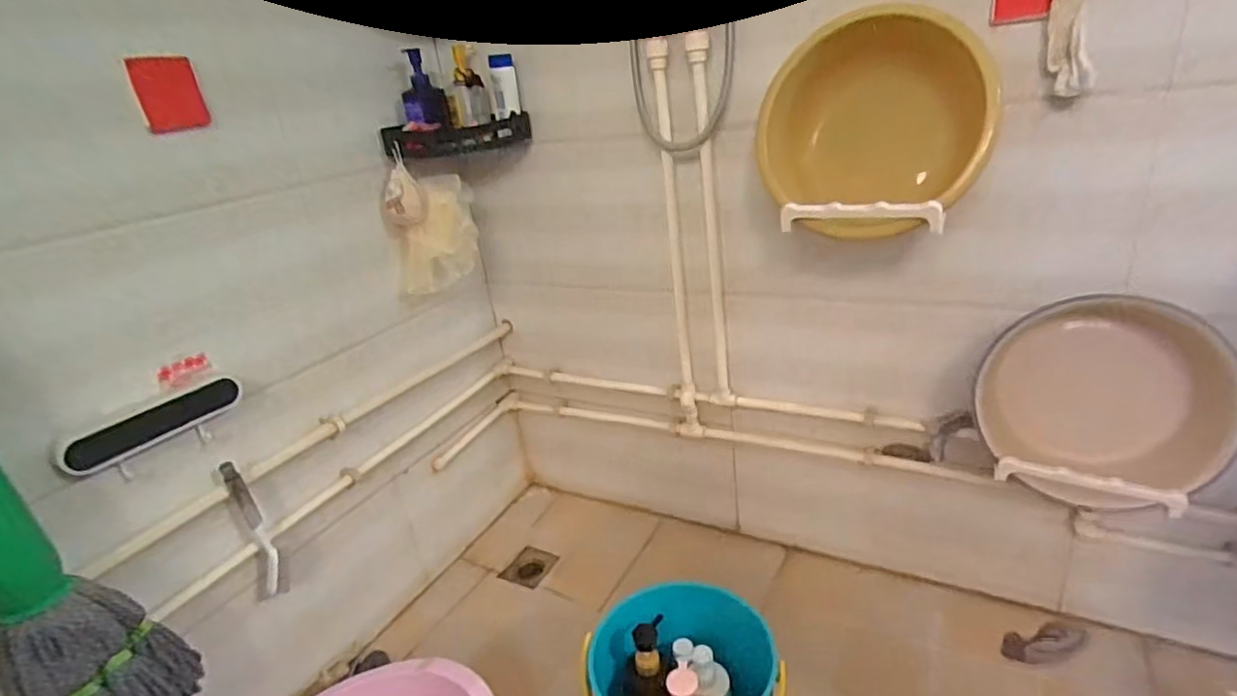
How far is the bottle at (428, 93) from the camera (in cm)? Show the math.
Edges: (418, 48), (428, 124)
Real size ≈ 14.8 cm
Size in the image = √((428 - 418)² + (124 - 48)²) = 77 px
Focal length ≈ 620 px
Distance from the camera = focal length · real size / size in the image = 620 · 14.8 / 77 = 119.2 cm
